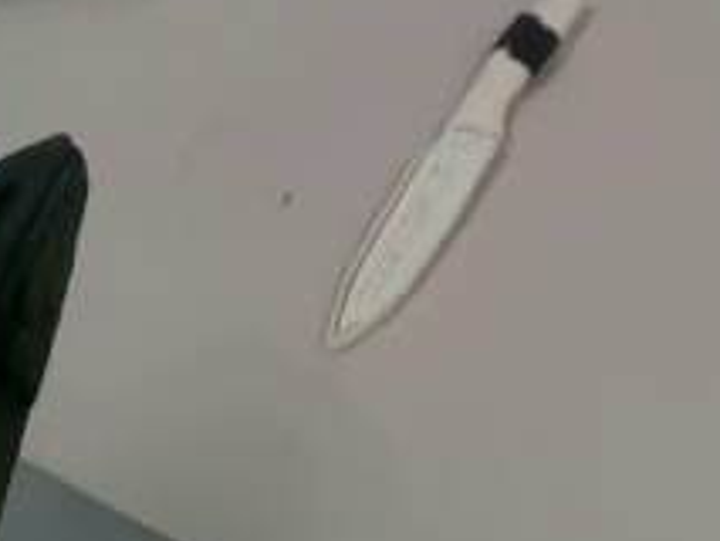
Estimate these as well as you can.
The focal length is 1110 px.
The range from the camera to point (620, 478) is 351 mm.
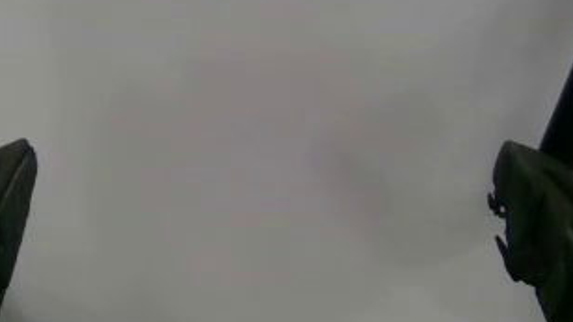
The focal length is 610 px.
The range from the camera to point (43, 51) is 266 mm.
